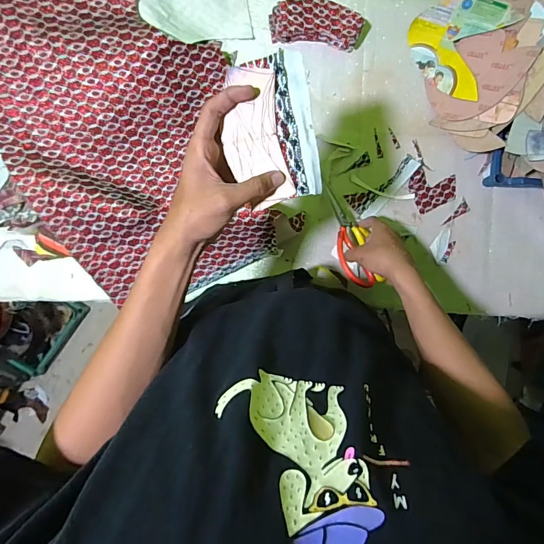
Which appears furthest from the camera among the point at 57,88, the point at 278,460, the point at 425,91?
the point at 425,91

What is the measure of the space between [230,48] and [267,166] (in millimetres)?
408

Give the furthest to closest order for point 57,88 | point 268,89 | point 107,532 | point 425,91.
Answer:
point 425,91
point 57,88
point 268,89
point 107,532

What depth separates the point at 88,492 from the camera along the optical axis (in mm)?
233

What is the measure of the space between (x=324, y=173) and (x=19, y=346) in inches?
49.24

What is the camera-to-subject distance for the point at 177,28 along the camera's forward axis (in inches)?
23.38

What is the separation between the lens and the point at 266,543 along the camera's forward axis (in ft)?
0.648

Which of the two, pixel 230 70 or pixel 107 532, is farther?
pixel 230 70

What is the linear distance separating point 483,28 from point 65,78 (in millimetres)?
677

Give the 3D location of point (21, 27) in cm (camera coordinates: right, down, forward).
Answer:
(-35.9, -35.8, 54.6)

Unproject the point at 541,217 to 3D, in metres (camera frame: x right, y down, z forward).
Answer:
(0.527, -0.106, 0.654)

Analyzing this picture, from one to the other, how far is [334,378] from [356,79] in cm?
55.2

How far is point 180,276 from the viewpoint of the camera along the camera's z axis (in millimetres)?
369

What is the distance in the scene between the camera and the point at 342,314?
1.364 feet

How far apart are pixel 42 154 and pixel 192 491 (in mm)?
563

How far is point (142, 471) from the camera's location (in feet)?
0.789

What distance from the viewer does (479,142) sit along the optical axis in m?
0.597

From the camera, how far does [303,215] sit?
659 millimetres

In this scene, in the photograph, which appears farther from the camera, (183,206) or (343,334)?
(343,334)

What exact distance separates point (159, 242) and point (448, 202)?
1.775ft

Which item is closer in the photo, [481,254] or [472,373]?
[472,373]

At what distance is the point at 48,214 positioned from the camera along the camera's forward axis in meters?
0.595

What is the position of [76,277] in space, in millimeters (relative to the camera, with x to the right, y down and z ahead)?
(-324, 3, 678)
